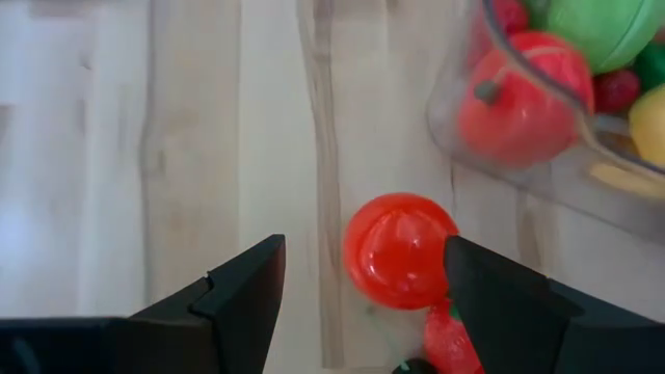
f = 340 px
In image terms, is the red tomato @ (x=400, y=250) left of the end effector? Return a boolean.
False
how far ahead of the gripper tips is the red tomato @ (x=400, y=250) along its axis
30 millimetres.
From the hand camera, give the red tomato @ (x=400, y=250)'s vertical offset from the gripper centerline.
18 millimetres down.
